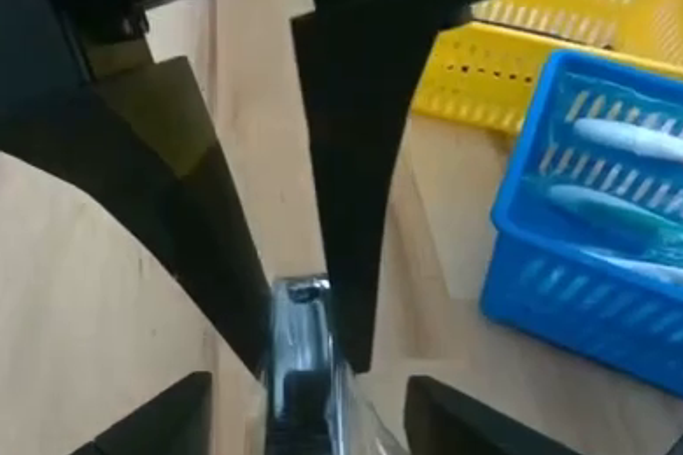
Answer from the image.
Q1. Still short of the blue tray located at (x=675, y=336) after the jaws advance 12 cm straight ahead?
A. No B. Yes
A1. A

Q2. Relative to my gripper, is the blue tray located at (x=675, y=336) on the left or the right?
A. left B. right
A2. B

